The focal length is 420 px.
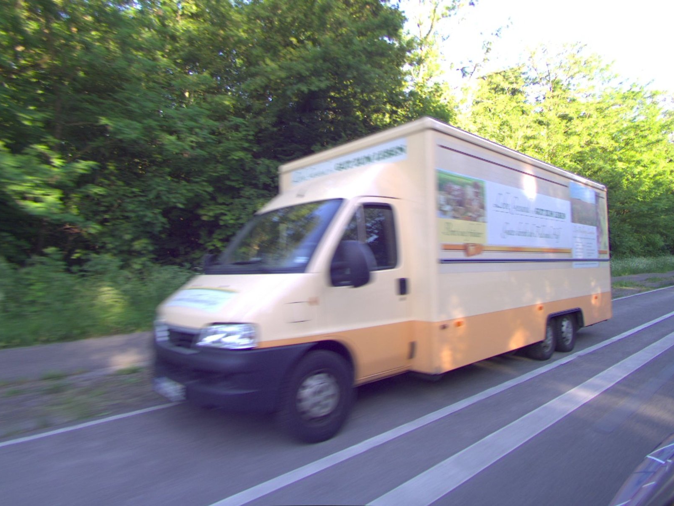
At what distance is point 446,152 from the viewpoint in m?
4.23

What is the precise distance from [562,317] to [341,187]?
172 inches

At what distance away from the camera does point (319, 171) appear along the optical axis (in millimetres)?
5261

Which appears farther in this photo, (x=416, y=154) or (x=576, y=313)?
(x=576, y=313)

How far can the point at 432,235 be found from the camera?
4043mm

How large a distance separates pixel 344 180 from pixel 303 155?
1579 mm

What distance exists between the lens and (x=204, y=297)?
11.5 ft

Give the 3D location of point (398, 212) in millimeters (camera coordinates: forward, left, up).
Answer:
(4237, -622, 390)

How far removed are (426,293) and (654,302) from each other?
11999 mm

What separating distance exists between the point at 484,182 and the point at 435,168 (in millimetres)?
906

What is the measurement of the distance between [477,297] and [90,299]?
7.62 metres

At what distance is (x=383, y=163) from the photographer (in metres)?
4.26

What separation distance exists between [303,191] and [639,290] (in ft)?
58.8

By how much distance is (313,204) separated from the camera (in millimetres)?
4159

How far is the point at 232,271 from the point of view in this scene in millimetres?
3932

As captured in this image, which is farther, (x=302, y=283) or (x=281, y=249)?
(x=281, y=249)

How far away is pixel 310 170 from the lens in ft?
17.6

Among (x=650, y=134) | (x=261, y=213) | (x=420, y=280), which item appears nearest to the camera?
(x=420, y=280)

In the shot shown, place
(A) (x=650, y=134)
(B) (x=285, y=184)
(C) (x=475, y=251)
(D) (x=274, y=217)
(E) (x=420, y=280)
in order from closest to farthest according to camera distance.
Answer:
(E) (x=420, y=280) < (C) (x=475, y=251) < (D) (x=274, y=217) < (B) (x=285, y=184) < (A) (x=650, y=134)

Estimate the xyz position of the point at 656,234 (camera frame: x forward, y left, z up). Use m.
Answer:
(37.74, -28.13, 1.60)

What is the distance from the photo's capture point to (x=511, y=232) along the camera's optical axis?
202 inches

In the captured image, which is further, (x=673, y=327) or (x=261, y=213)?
(x=673, y=327)

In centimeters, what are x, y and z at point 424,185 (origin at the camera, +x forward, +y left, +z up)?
(413, -86, 64)
